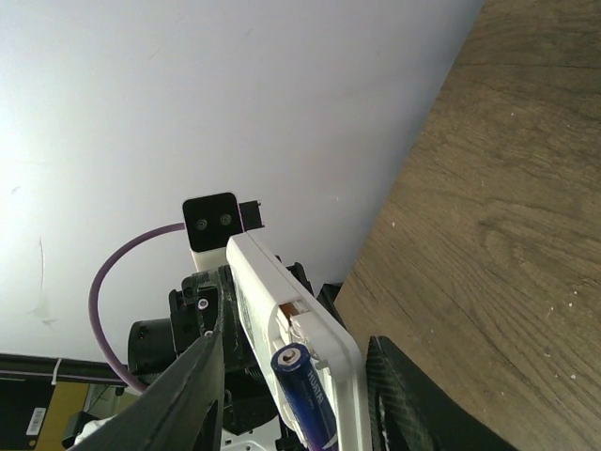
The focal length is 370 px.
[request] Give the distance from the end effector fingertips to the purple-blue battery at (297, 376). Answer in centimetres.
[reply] 0.5cm in a straight line.
